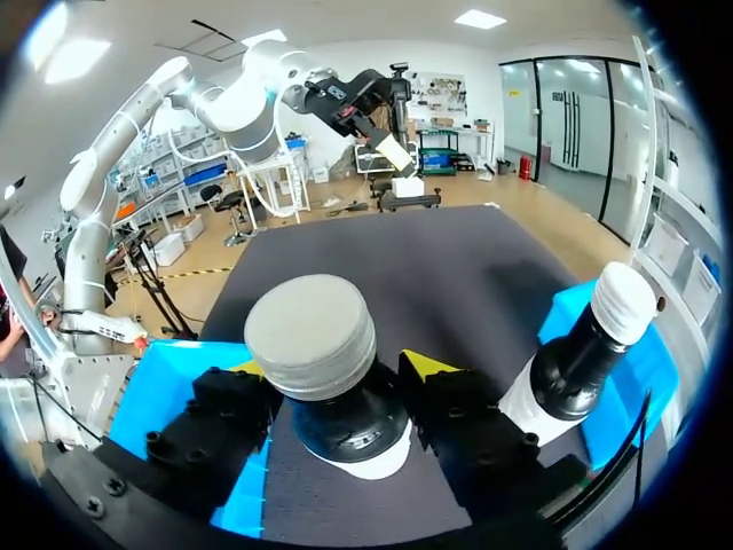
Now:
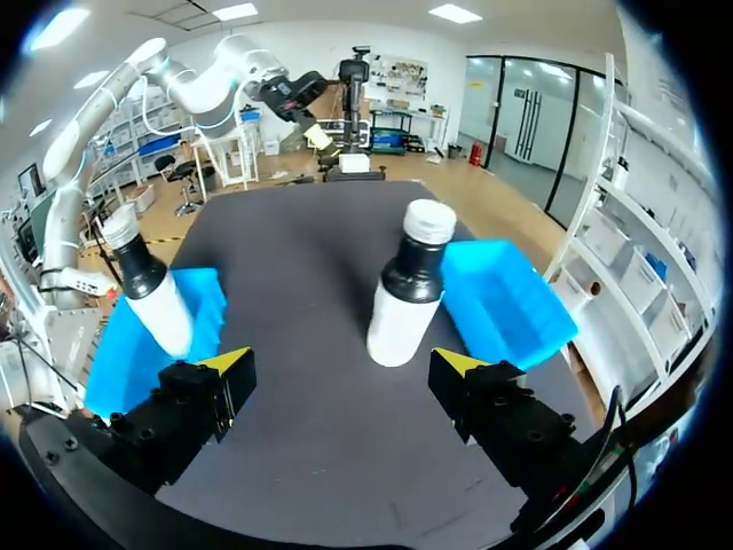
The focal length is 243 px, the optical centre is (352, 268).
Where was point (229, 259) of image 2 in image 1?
hidden
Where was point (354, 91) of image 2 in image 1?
[399, 110]
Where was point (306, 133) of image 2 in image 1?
[378, 148]
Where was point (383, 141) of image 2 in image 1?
[432, 162]
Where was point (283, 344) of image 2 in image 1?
hidden
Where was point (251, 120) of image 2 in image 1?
[297, 148]
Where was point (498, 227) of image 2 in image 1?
[558, 244]
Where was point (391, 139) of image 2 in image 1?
[440, 159]
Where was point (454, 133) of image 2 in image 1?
[500, 147]
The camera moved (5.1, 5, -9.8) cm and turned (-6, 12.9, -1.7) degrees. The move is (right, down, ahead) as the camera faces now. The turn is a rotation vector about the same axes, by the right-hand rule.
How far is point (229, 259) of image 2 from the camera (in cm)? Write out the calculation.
Same point in image 1: hidden, so can't triangulate
Depth by eye: about 42.2 cm
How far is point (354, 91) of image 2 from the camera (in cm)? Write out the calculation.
Same point in image 1: (399, 110)
Lens distortion: too large to triangulate
Depth by eye: about 193.7 cm
